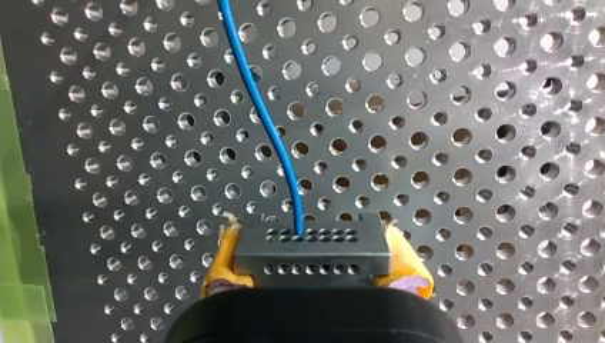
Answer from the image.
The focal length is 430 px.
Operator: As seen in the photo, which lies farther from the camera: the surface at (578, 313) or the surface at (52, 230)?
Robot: The surface at (52, 230).
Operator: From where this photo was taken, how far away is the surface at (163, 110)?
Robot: 9.1 inches.
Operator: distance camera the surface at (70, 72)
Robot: 9.2 inches.
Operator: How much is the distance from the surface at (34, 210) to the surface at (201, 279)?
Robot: 4.3 inches.
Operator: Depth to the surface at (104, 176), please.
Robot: 9.7 inches.
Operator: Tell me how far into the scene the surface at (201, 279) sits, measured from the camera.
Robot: 10.0 inches.
